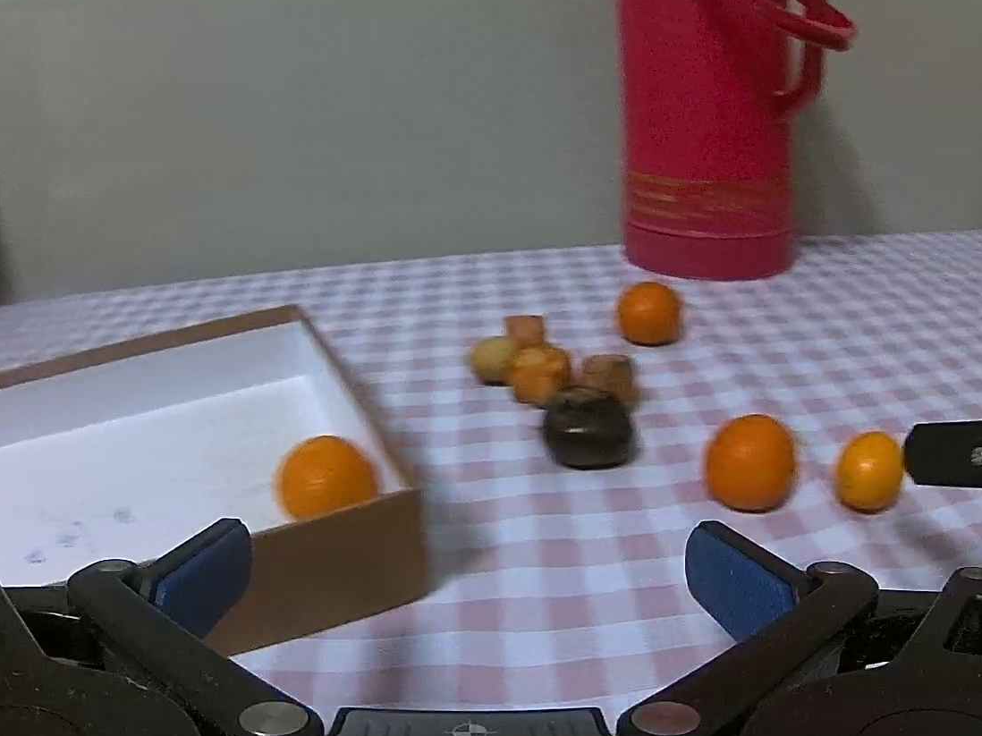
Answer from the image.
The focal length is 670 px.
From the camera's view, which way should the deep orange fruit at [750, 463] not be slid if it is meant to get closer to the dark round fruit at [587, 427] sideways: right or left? Right
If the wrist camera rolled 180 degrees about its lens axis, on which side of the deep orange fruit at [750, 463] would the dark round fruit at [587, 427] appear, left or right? Right
